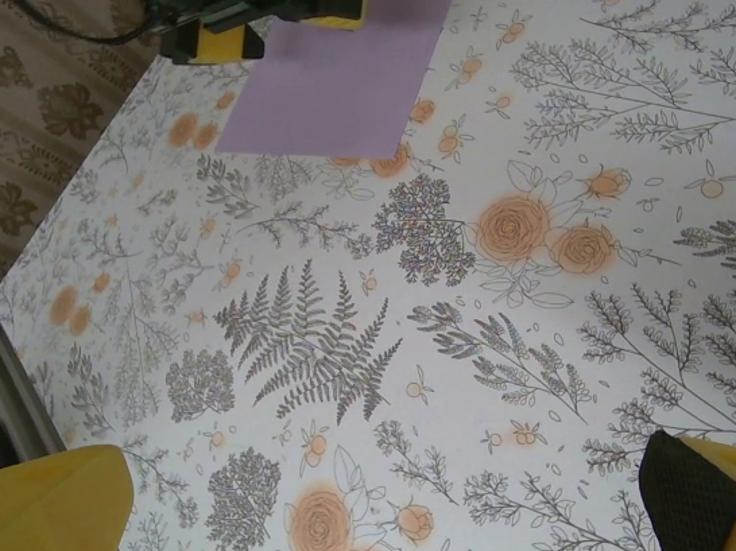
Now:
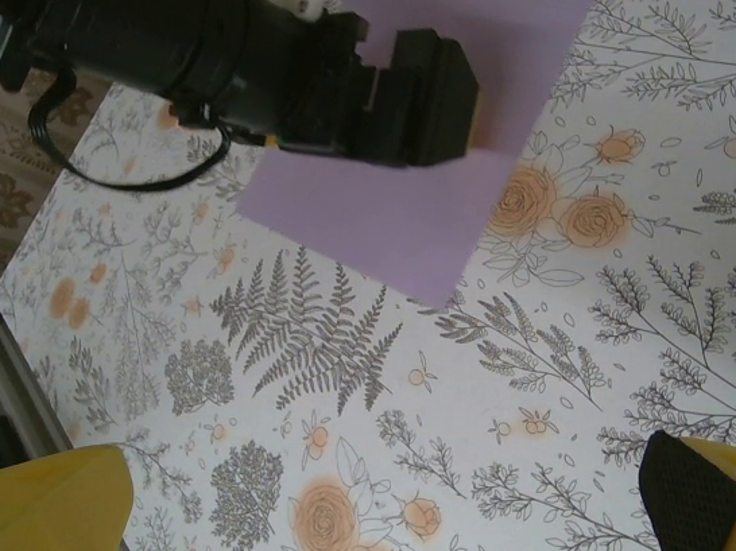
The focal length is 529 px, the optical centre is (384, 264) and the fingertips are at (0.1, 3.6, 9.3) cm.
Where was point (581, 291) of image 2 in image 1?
[570, 313]
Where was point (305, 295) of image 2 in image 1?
[308, 310]
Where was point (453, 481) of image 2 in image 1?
[446, 488]
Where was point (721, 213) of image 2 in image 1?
[698, 246]
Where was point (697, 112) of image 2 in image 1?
[678, 155]
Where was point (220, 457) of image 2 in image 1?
[218, 463]
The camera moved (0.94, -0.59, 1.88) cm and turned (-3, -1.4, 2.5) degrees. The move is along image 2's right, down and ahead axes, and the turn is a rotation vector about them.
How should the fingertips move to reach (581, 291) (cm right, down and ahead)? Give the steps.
Same point in image 1: (570, 313)
Lens distortion: small
With the camera's turn undone = (570, 313) rotated by (3, 1.4, -2.5) degrees = (585, 277)
Shift in y = 277 - 291 = -14 px
Pixels from centre = 277 - 264 = 13 px
Depth = (focal length × move down - pixels from centre × move ahead) / shift = (529 × (-0.59) - 13 × 1.88) / (-14) = (-312.11 - 24.44) / (-14) = -336.55 / (-14) = 24.0 cm
Right of the camera = (x - centre x) × depth / focal length = (581 - 384) × 24.0 / 529 = 8.9 cm
Down from the camera = (y - centre y) × depth / focal length = (291 - 264) × 24.0 / 529 = 1.2 cm
From the fingertips = (right, down, depth) - fingertips = (8.9, 1.2, 24.0) - (0.1, 3.6, 9.3) = (8.8, -2.4, 14.7) cm
Would closing now pinch that exact spot? no
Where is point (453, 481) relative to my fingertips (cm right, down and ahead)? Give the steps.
Same point in image 1: (446, 488)
Lens distortion: small
With the camera's turn undone = (446, 488) rotated by (3, 1.4, -2.5) degrees = (467, 454)
Shift in y = 454 - 481 = -27 px
Pixels from centre = 454 - 264 = 190 px
Depth = (focal length × move down - pixels from centre × move ahead) / shift = (529 × (-0.59) - 190 × 1.88) / (-27) = (-312.11 - 357.2) / (-27) = -669.31 / (-27) = 24.8 cm
Right of the camera = (x - centre x) × depth / focal length = (453 - 384) × 24.8 / 529 = 3.2 cm
Down from the camera = (y - centre y) × depth / focal length = (481 - 264) × 24.8 / 529 = 10.2 cm
From the fingertips = (right, down, depth) - fingertips = (3.2, 10.2, 24.8) - (0.1, 3.6, 9.3) = (3.1, 6.6, 15.5) cm
Would closing now pinch that exact spot? no
